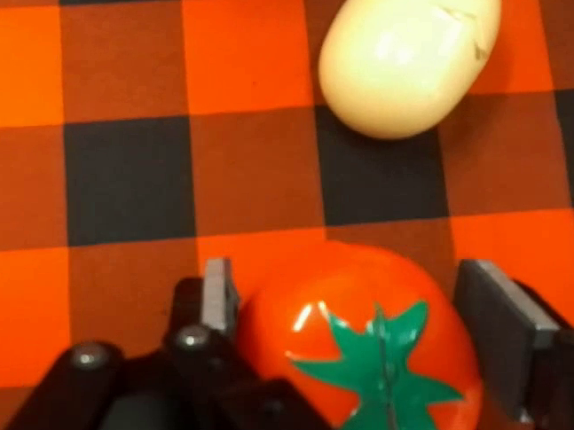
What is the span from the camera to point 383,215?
211mm

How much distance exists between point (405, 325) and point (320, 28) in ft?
0.37

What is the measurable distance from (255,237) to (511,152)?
0.09m

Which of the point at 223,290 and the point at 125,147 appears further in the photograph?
the point at 125,147

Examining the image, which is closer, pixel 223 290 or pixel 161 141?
pixel 223 290

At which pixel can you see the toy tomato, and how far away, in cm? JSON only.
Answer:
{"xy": [356, 330], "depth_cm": 14.7}

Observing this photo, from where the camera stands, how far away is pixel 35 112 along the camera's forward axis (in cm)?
20.2

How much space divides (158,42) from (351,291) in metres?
0.11

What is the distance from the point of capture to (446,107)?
18.8 centimetres

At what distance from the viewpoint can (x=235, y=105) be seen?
0.691 feet

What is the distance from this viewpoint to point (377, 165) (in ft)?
0.70

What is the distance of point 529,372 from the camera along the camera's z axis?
13.8cm

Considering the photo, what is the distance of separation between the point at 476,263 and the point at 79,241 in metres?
0.12

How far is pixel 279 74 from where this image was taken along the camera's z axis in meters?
0.21

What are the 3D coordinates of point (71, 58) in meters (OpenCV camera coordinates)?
(-0.070, -0.051, 0.207)

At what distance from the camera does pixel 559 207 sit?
8.62 inches

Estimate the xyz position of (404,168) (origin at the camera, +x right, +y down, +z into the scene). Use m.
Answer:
(0.037, -0.015, 0.214)

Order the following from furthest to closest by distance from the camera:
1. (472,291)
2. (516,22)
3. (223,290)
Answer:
(516,22), (472,291), (223,290)
